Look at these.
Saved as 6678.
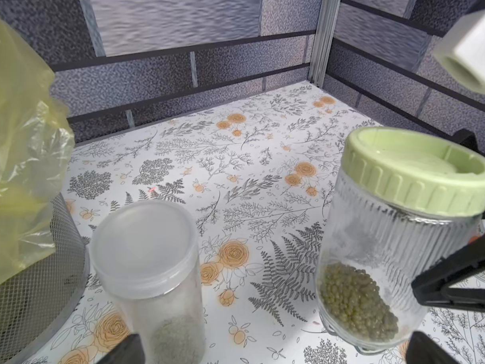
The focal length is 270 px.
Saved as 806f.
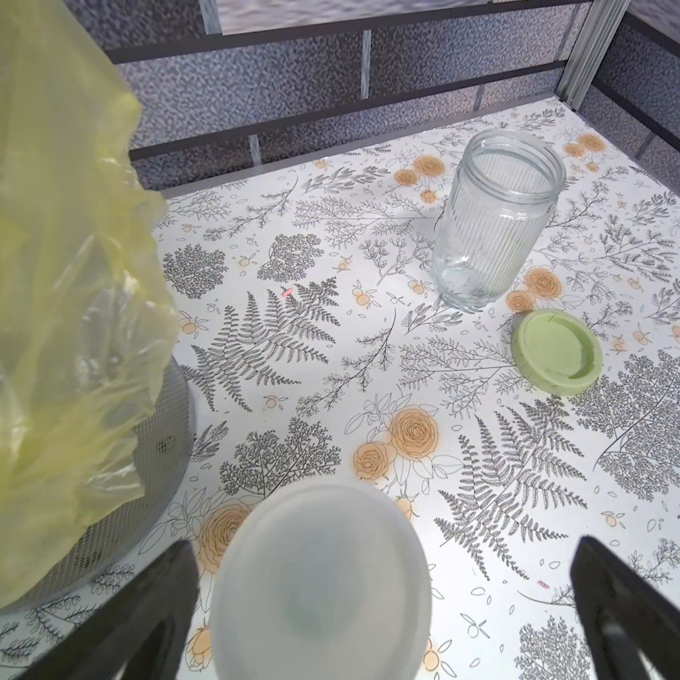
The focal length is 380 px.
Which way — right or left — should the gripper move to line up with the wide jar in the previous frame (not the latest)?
Left
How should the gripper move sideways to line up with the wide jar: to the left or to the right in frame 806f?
Right
